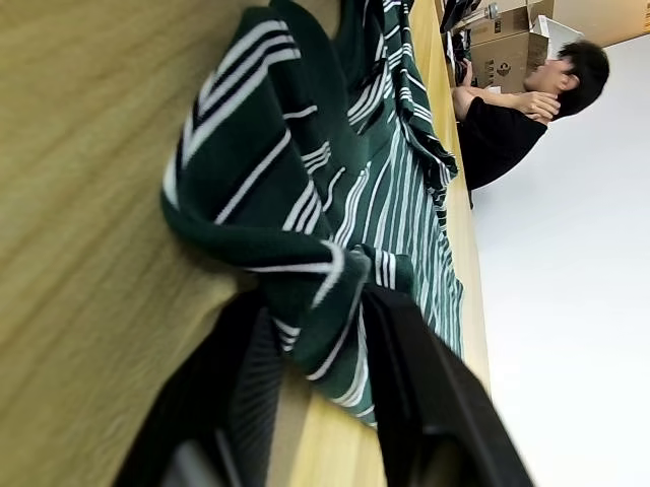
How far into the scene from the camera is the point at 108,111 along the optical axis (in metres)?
0.065

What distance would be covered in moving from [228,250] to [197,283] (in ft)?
0.041

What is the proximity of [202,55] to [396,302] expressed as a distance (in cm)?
8.6

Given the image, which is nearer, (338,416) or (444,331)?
(338,416)

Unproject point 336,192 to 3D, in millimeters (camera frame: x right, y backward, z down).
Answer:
(5, -139, -32)

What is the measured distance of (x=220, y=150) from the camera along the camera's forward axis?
8.0 cm

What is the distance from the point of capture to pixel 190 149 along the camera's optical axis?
75mm

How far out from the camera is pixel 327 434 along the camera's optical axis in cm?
12.7

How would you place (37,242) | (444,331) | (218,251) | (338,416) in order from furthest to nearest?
(444,331)
(338,416)
(218,251)
(37,242)

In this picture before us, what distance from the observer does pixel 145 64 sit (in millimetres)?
73

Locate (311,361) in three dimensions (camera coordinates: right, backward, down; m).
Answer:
(-0.004, -0.092, 0.029)

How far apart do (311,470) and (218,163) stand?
0.110m

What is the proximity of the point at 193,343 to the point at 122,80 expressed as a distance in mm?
62

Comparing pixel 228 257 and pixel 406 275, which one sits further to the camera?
pixel 406 275

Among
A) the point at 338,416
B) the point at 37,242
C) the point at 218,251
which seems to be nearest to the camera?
the point at 37,242

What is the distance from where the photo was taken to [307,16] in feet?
0.362

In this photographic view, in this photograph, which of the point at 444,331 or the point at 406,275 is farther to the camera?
the point at 444,331

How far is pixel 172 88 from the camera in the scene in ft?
0.253

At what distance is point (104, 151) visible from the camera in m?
0.064

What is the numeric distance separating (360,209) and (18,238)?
13.0cm

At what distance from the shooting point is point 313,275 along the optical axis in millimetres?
78

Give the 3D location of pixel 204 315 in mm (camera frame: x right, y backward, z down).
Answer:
(-31, -79, 13)

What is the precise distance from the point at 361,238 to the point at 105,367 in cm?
11.8
